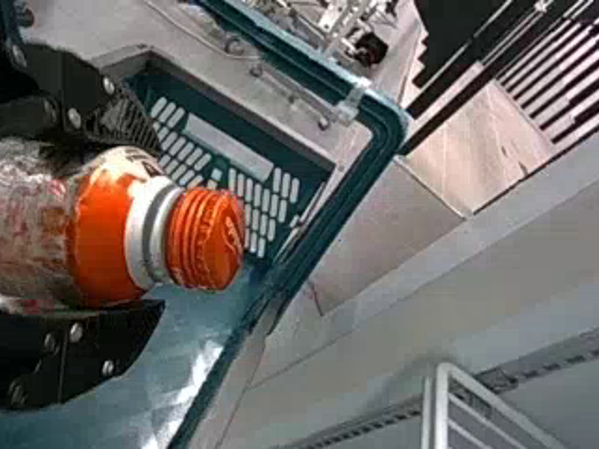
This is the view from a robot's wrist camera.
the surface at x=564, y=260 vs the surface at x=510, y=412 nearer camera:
surface at x=564, y=260
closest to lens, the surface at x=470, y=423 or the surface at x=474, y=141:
surface at x=470, y=423
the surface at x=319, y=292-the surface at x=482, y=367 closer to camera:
surface at x=482, y=367
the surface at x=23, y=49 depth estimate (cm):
11.5
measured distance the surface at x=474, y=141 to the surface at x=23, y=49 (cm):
156.7
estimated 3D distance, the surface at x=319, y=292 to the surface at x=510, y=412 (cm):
104.6
